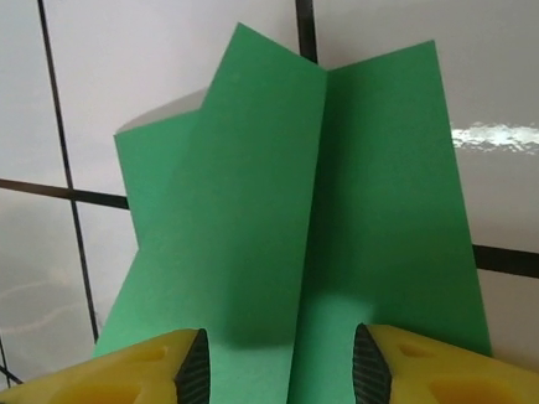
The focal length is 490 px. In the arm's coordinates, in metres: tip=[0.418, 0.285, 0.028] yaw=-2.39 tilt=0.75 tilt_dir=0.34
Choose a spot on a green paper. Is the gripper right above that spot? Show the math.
Green paper: pixel (217, 265)
Spot straight below the gripper: (286, 348)
Offset right in the picture ≈ -0.011 m
Offset up in the picture ≈ 0.016 m
Picture right, in the arm's axes = (cos(yaw), sin(yaw)) = (cos(-2.39), sin(-2.39)) = (-0.731, -0.683)
Picture up, in the arm's axes = (-sin(yaw), cos(yaw)) = (0.683, -0.731)
Move = offset right × picture right + offset up × picture up = -0.011 × (-0.731, -0.683) + 0.016 × (0.683, -0.731) = (0.019, -0.004) m
New position = tip + move = (0.418, 0.285) + (0.019, -0.004) = (0.437, 0.281) m
Length of the move = √(0.019² + (-0.004)²) = 0.019 m
Lined up (within 0.02 m)? 0.019 < 0.02, so yes
